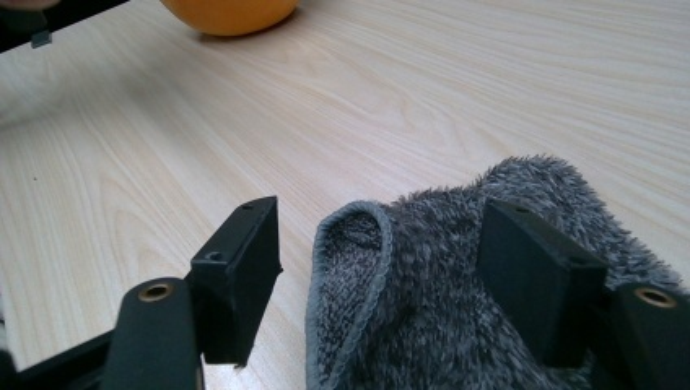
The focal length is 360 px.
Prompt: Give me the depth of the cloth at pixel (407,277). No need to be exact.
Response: I'd say 12 centimeters.

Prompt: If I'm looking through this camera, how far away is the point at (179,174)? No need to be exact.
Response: It's about 23 centimeters away.

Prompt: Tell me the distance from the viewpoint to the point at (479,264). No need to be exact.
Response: Its depth is about 10 centimeters.

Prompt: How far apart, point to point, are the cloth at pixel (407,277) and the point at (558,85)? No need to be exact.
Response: Roughly 18 centimeters in a straight line.

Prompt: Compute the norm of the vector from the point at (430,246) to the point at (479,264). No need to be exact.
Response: roughly 3 centimeters

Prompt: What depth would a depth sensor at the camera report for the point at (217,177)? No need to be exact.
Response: 22 centimeters or so.

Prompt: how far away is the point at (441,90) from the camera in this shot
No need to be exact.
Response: Around 24 centimeters.

